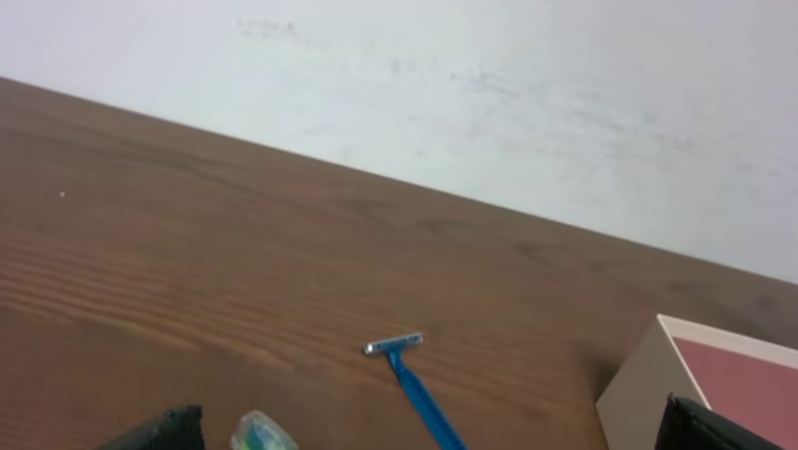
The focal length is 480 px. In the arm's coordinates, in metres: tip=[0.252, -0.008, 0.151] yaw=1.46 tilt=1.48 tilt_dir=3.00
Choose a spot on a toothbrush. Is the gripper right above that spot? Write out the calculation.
Toothbrush: at (264, 446)
Going straight down, the gripper lands: below the image
Error right in the image ≈ -0.039 m
Error up in the image ≈ 0.094 m
Image right, in the arm's axes = (cos(yaw), sin(yaw)) = (cos(1.46), sin(1.46)) = (0.111, 0.994)
Image up, in the arm's axes = (-sin(yaw), cos(yaw)) = (-0.994, 0.111)
Move = error right × image right + error up × image up = -0.039 × (0.111, 0.994) + 0.094 × (-0.994, 0.111) = (-0.098, -0.028) m
Target = tip + move = (0.252, -0.008) + (-0.098, -0.028) = (0.154, -0.036) m
Length of the move = √((-0.098)² + (-0.028)²) = 0.102 m
Lined up (within 0.02 m)? 0.102 ≥ 0.02, so no
